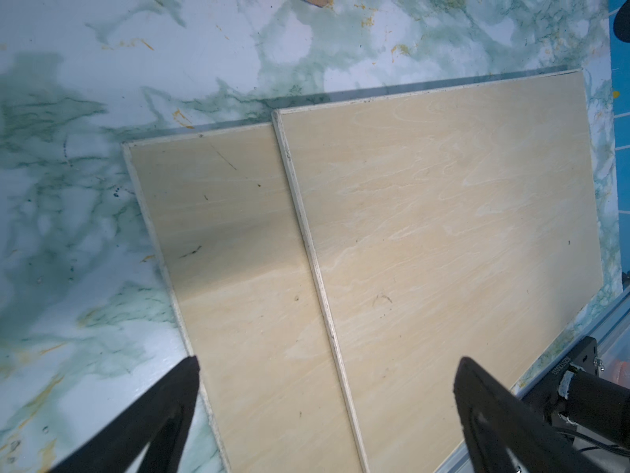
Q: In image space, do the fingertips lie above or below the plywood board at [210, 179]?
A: Below.
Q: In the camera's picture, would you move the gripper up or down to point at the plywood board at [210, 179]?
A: Up.
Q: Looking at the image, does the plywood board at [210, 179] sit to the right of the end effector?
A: No.
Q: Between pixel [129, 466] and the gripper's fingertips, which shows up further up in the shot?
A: The gripper's fingertips.
